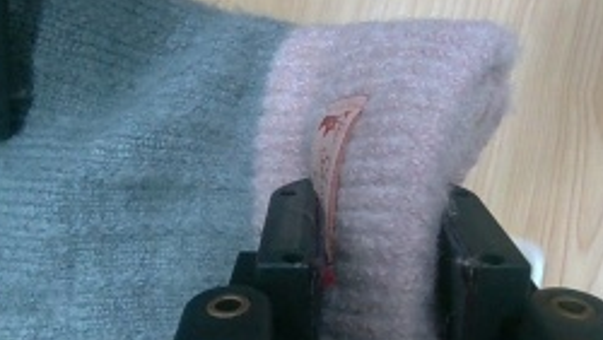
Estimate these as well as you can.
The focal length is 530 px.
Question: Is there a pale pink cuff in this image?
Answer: yes

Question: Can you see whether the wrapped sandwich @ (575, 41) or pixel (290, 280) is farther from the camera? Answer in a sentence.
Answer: I don't see the wrapped sandwich anywhere in the frame.

